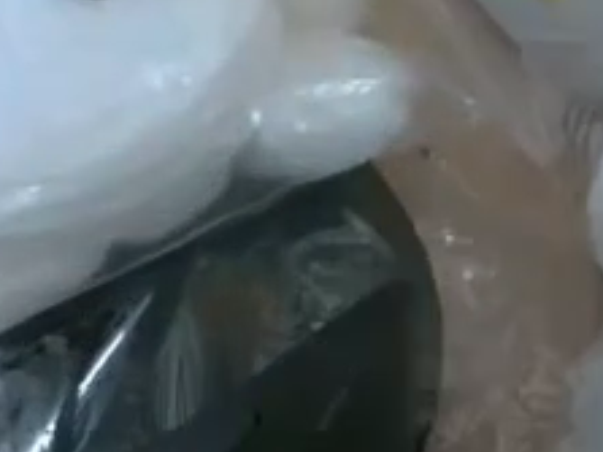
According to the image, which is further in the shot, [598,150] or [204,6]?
[598,150]

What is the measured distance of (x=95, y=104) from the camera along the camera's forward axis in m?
0.105

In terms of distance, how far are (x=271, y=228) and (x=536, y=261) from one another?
43 millimetres

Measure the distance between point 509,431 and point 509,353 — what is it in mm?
11

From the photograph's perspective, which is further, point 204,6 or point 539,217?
point 539,217

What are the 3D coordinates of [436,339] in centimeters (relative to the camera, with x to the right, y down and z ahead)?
(2.0, 1.6, 12.6)

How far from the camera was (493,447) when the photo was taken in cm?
12.7

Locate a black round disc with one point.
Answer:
(41,391)

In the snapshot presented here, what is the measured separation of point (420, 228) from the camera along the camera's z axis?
0.440 feet

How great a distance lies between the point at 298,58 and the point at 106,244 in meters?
0.032

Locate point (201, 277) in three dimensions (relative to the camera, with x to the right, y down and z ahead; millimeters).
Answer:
(-12, 6, 118)

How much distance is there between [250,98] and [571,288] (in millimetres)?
60

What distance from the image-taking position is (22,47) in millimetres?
107

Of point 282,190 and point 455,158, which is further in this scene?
point 455,158

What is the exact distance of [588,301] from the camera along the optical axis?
0.438 feet

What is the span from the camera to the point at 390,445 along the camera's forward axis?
3.47 inches

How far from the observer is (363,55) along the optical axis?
0.115m

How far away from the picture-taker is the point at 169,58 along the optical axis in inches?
4.22

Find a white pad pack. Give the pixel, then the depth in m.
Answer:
(14, 104), 0.105 m
